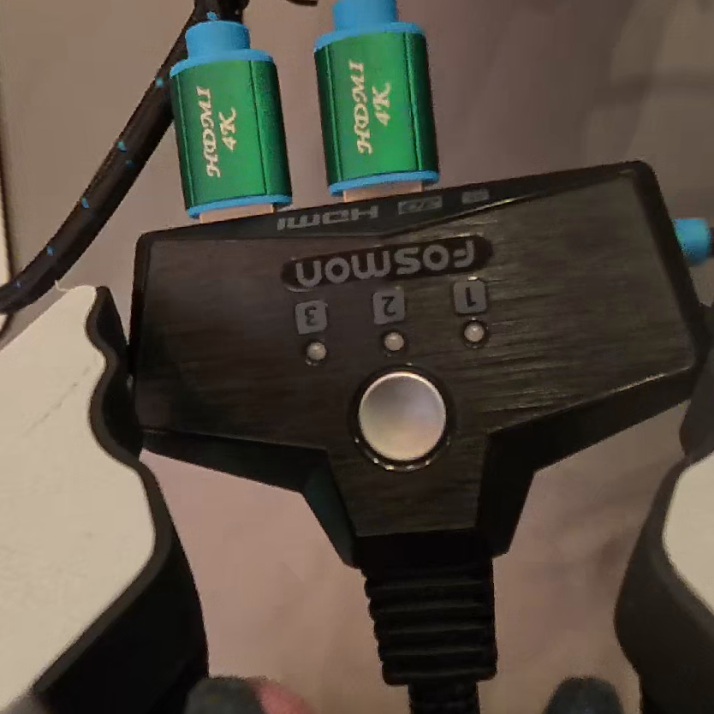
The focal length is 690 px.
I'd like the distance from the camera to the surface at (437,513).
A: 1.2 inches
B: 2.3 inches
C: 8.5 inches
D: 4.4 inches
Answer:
D
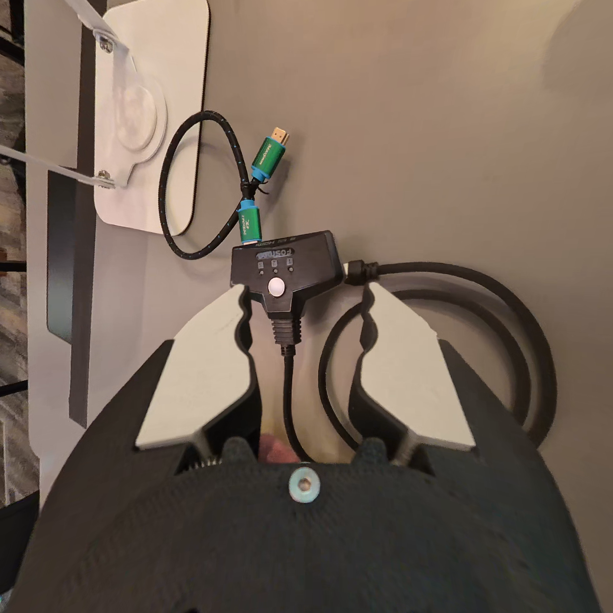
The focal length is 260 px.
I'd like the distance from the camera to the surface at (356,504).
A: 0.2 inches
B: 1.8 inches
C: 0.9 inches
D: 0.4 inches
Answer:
B
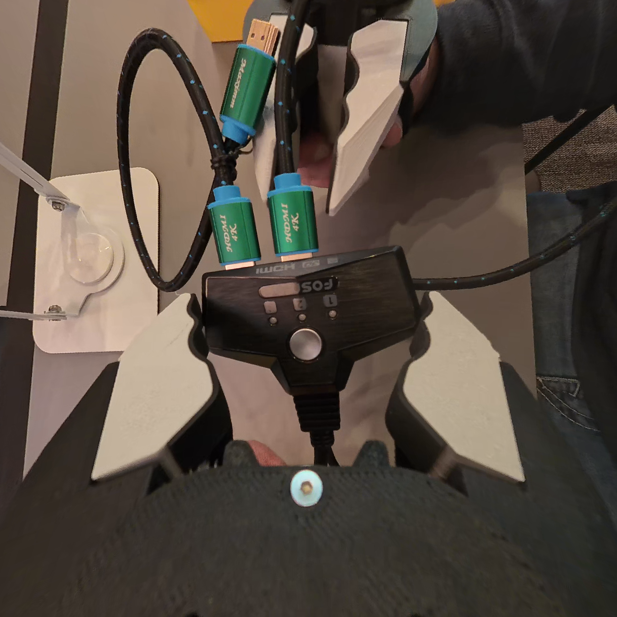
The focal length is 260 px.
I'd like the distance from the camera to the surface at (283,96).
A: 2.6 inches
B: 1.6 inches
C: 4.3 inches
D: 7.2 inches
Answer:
C
